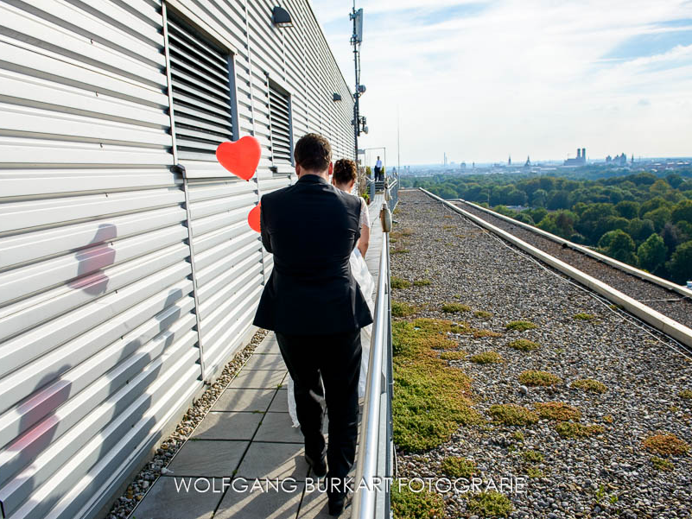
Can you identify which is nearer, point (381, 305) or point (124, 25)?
point (381, 305)

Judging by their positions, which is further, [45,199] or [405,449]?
[405,449]

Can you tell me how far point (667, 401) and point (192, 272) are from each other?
4.92 metres

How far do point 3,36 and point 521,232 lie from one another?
1900 cm

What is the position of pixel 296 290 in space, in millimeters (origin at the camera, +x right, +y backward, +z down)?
(-250, -2334, 158)

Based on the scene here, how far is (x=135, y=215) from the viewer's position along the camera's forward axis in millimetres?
3037

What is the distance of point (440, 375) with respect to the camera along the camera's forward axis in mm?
5298

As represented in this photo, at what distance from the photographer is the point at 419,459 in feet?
12.3

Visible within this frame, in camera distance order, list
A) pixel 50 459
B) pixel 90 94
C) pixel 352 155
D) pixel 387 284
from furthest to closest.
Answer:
1. pixel 352 155
2. pixel 387 284
3. pixel 90 94
4. pixel 50 459

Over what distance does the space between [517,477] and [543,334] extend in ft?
12.0

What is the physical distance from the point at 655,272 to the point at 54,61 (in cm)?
7722

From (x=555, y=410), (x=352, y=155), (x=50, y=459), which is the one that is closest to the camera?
(x=50, y=459)

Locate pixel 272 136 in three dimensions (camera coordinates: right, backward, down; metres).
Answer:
(-1.14, -7.12, -1.90)

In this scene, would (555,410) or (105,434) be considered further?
(555,410)

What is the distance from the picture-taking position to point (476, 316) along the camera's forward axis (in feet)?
25.1

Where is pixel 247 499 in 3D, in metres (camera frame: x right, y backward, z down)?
(-0.58, -2.69, 1.41)

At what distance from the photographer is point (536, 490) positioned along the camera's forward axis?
334cm

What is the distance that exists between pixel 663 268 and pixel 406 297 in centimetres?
7053

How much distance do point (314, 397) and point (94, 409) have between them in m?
1.22

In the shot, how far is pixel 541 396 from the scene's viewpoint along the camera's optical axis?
15.8 ft

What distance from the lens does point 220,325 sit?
15.0 feet

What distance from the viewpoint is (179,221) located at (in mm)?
3659

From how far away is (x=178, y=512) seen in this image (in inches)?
101
